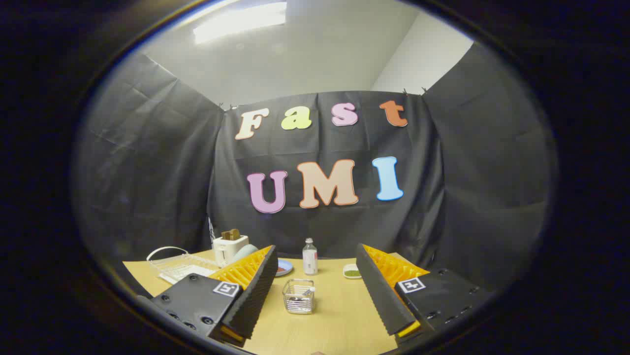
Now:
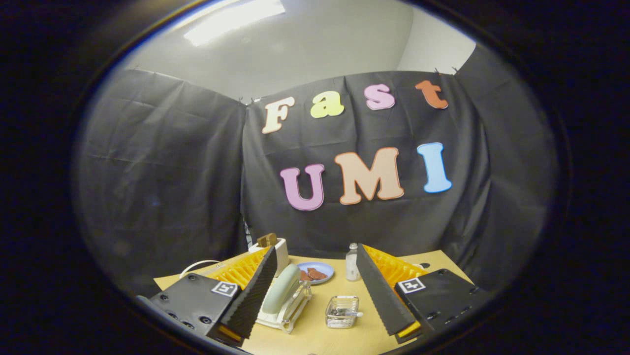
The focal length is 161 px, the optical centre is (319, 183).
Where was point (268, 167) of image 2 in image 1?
[236, 171]
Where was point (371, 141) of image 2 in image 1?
[331, 153]
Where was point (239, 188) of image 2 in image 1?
[207, 188]
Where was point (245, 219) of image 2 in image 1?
[210, 218]
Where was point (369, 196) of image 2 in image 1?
[326, 201]
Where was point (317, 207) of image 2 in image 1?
[278, 210]
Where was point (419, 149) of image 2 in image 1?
[374, 162]
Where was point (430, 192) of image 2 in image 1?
[382, 200]
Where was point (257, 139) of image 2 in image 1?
[229, 144]
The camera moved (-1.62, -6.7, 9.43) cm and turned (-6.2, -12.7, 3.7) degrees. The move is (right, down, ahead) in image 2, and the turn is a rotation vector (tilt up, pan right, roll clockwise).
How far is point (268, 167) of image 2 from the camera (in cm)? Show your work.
In image 1: (236, 171)
Lens distortion: too large to triangulate
Estimated depth ≈ 105.6 cm
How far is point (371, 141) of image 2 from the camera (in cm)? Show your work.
In image 1: (331, 153)
Lens distortion: too large to triangulate
Estimated depth ≈ 85.7 cm
